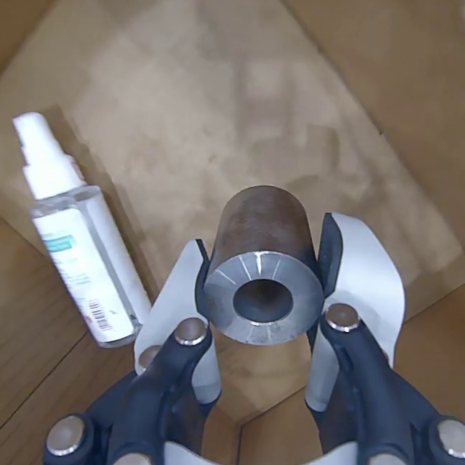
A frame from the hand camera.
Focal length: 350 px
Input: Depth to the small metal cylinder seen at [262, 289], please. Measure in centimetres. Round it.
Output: 11
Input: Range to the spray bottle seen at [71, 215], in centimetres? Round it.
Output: 19
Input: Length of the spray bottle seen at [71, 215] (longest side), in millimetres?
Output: 141
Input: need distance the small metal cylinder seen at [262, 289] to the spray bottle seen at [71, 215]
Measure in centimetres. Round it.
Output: 13
